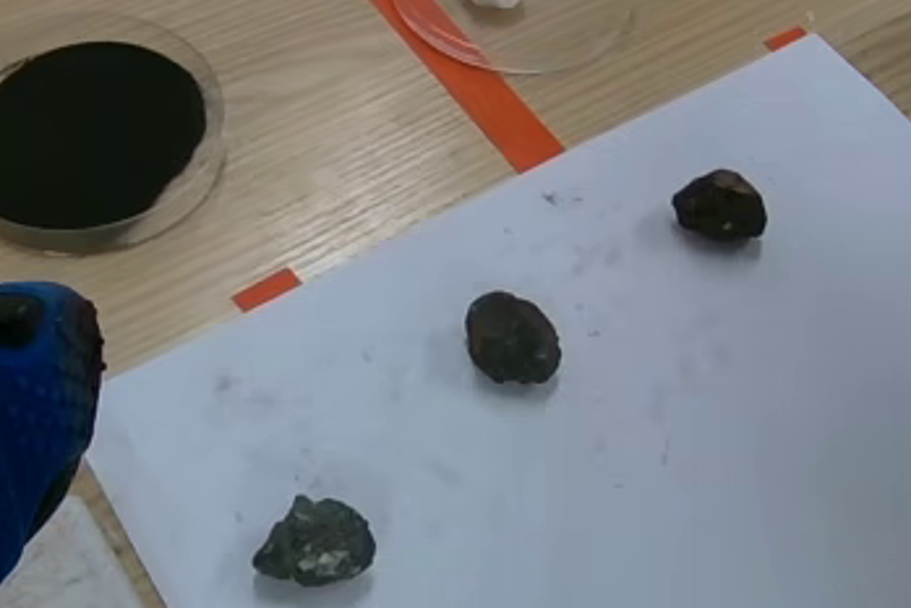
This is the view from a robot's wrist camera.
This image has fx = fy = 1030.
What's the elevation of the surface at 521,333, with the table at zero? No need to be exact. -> 17 mm
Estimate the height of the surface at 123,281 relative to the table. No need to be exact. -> 0 mm
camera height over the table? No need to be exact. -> 260 mm
